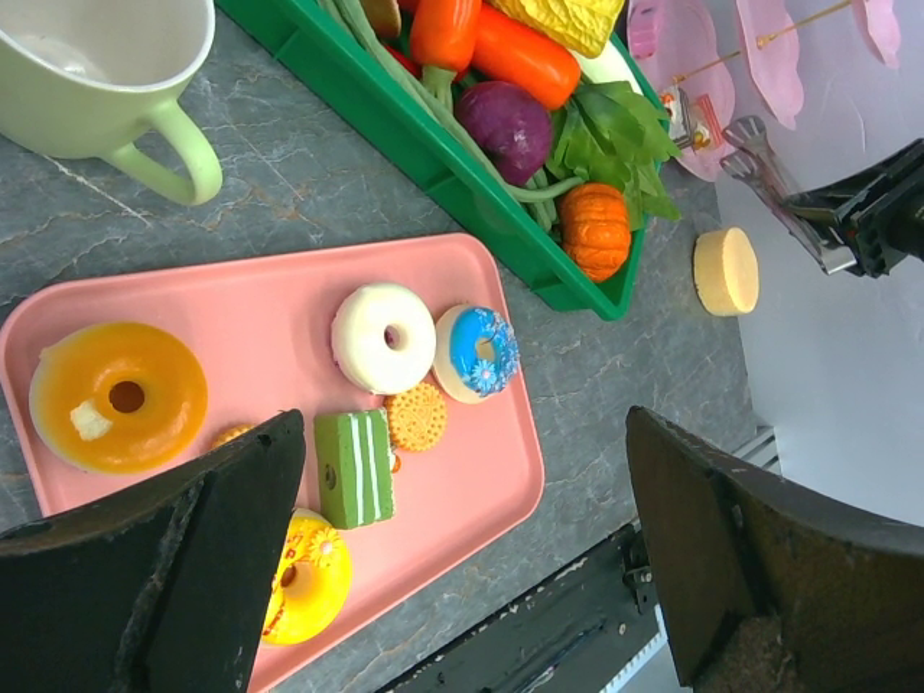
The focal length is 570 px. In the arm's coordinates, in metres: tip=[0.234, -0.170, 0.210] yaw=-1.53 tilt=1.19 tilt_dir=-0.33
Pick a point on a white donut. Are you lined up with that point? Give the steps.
White donut: at (380, 367)
Going straight down, the gripper lands at: (213, 437)
Gap right in the picture ≈ 0.082 m
Gap up in the picture ≈ 0.041 m
Picture right, in the arm's axes = (cos(yaw), sin(yaw)) = (cos(-1.53), sin(-1.53)) = (0.041, -0.999)
Picture up, in the arm's axes = (-sin(yaw), cos(yaw)) = (0.999, 0.041)
Move = gap right × picture right + gap up × picture up = 0.082 × (0.041, -0.999) + 0.041 × (0.999, 0.041) = (0.044, -0.080) m
New position = tip + move = (0.234, -0.170) + (0.044, -0.080) = (0.278, -0.250) m
Length of the move = √(0.044² + (-0.080)²) = 0.091 m
Lined up (within 0.02 m)? 0.091 ≥ 0.02, so no
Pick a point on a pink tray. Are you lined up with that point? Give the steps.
Pink tray: at (254, 318)
Going straight down, the gripper lands at: (213, 437)
Gap right in the picture ≈ 0.017 m
Gap up in the picture ≈ 0.065 m
Picture right, in the arm's axes = (cos(yaw), sin(yaw)) = (cos(-1.53), sin(-1.53)) = (0.041, -0.999)
Picture up, in the arm's axes = (-sin(yaw), cos(yaw)) = (0.999, 0.041)
Move = gap right × picture right + gap up × picture up = 0.017 × (0.041, -0.999) + 0.065 × (0.999, 0.041) = (0.066, -0.014) m
New position = tip + move = (0.234, -0.170) + (0.066, -0.014) = (0.300, -0.184) m
Length of the move = √(0.066² + (-0.014)²) = 0.067 m
Lined up (within 0.02 m)? 0.067 ≥ 0.02, so no
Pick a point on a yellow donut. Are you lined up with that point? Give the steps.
Yellow donut: at (312, 578)
Going straight down, the gripper lands at: (213, 437)
Gap right in the picture ≈ 0.048 m
Gap up in the picture ≈ -0.074 m
Picture right, in the arm's axes = (cos(yaw), sin(yaw)) = (cos(-1.53), sin(-1.53)) = (0.041, -0.999)
Picture up, in the arm's axes = (-sin(yaw), cos(yaw)) = (0.999, 0.041)
Move = gap right × picture right + gap up × picture up = 0.048 × (0.041, -0.999) + (-0.074) × (0.999, 0.041) = (-0.072, -0.051) m
New position = tip + move = (0.234, -0.170) + (-0.072, -0.051) = (0.162, -0.221) m
Length of the move = √((-0.072)² + (-0.051)²) = 0.088 m
Lined up (within 0.02 m)? 0.088 ≥ 0.02, so no
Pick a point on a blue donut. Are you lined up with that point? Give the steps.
Blue donut: at (485, 376)
Going straight down, the gripper lands at: (213, 437)
Gap right in the picture ≈ 0.162 m
Gap up in the picture ≈ 0.041 m
Picture right, in the arm's axes = (cos(yaw), sin(yaw)) = (cos(-1.53), sin(-1.53)) = (0.041, -0.999)
Picture up, in the arm's axes = (-sin(yaw), cos(yaw)) = (0.999, 0.041)
Move = gap right × picture right + gap up × picture up = 0.162 × (0.041, -0.999) + 0.041 × (0.999, 0.041) = (0.048, -0.160) m
New position = tip + move = (0.234, -0.170) + (0.048, -0.160) = (0.282, -0.330) m
Length of the move = √(0.048² + (-0.160)²) = 0.167 m
Lined up (within 0.02 m)? 0.167 ≥ 0.02, so no
